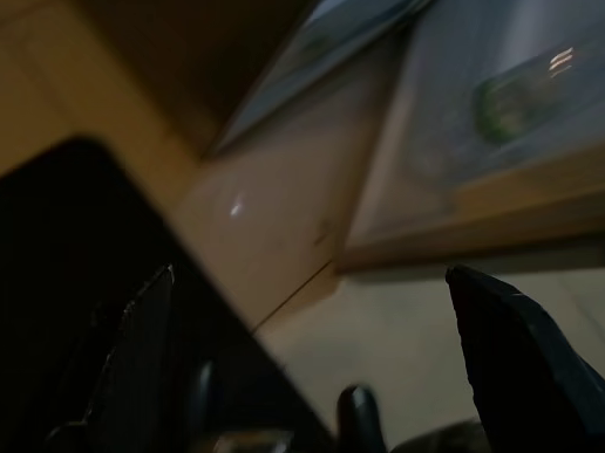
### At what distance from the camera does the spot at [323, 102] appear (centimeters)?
roughly 83.4 cm

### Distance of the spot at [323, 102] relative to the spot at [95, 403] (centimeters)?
roughly 80.7 cm

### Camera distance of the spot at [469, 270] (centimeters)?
roughly 10.4 cm

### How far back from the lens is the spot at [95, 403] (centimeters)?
roughly 6.6 cm

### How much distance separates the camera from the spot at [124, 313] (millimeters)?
roughly 82 mm

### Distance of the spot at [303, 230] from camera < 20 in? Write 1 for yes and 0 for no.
0

